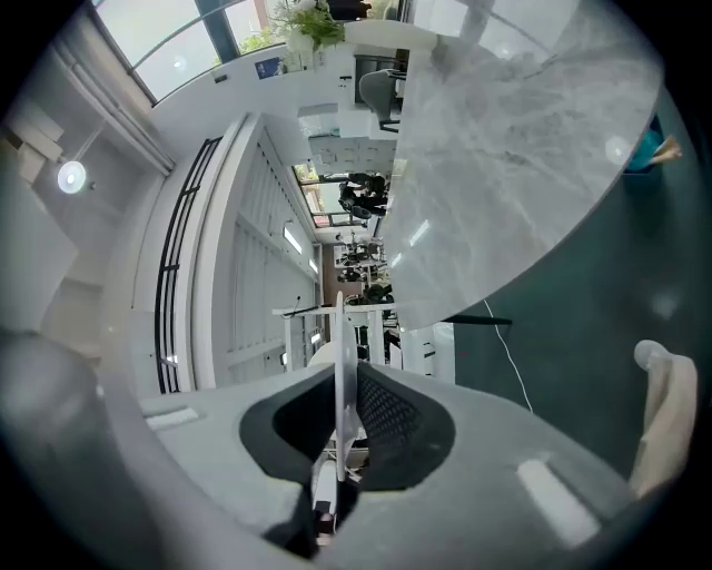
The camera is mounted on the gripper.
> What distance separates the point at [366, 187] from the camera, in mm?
3658 mm.
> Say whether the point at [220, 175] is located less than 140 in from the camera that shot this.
Yes.
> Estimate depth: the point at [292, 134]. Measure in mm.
2500 mm.
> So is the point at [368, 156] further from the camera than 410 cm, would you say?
No.
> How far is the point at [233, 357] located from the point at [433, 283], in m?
2.468 m.
